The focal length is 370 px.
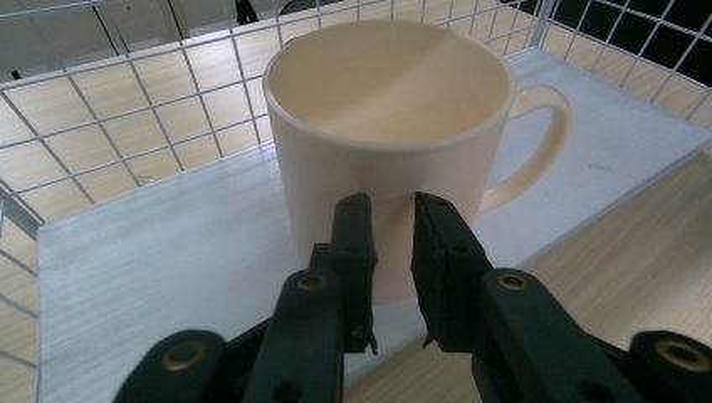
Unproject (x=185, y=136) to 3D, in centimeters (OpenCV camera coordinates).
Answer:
(-12.4, -4.7, 26.4)

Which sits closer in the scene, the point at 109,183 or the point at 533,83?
the point at 109,183

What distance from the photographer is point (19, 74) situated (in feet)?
4.704

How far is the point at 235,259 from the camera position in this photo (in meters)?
0.178

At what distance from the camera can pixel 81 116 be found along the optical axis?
11.18 inches

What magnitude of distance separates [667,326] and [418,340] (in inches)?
4.73

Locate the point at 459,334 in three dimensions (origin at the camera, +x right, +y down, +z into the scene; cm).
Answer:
(2.2, 2.9, 7.9)

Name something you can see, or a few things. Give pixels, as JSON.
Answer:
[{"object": "mug", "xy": [395, 135]}]

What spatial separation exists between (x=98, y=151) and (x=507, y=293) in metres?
0.287

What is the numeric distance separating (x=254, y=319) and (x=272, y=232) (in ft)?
0.153

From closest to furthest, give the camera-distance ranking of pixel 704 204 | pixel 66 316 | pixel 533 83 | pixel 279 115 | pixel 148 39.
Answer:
pixel 279 115
pixel 66 316
pixel 704 204
pixel 533 83
pixel 148 39

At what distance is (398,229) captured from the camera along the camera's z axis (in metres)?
0.119

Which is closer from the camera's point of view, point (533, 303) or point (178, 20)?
point (533, 303)

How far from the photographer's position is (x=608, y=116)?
25.5cm

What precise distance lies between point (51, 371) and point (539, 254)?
22.6 cm

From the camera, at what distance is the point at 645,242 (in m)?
0.205

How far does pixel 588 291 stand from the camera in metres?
0.185

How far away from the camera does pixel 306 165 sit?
104mm
